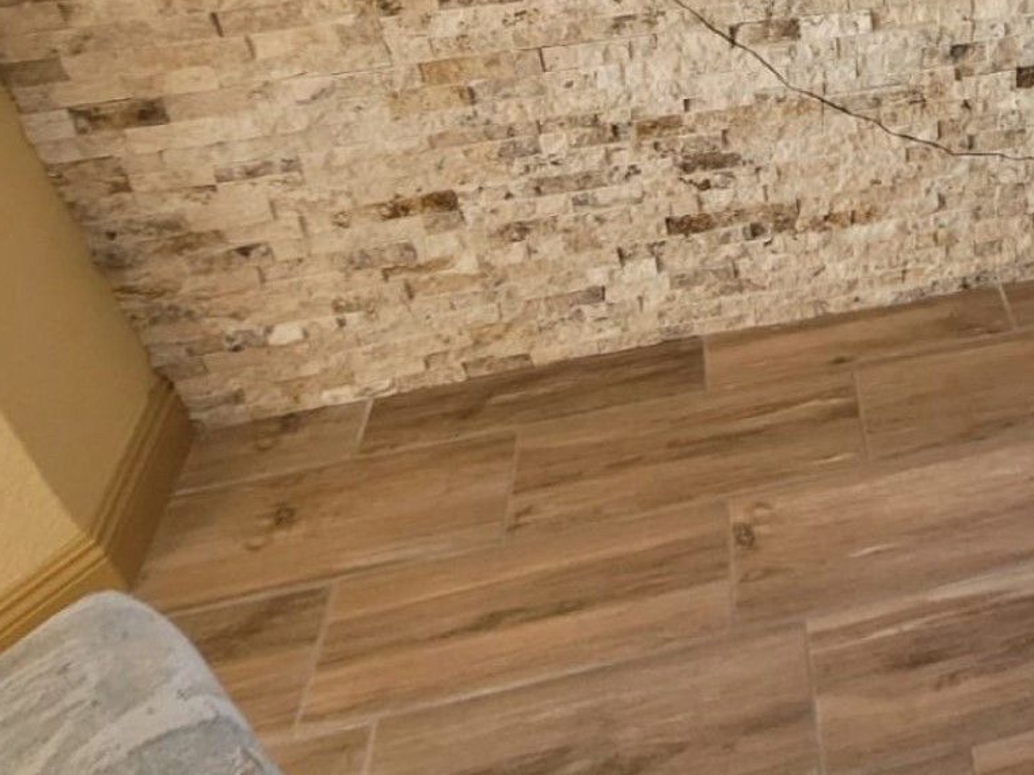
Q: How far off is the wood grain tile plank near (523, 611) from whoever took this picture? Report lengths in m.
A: It's 1.66 metres away.
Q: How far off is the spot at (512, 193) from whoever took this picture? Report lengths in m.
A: It's 1.85 metres away.
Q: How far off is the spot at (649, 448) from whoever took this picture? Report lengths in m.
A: It's 1.87 metres away.
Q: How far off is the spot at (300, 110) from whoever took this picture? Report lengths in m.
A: It's 1.75 metres away.
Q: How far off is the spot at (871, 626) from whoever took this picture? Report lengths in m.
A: It's 1.55 metres away.
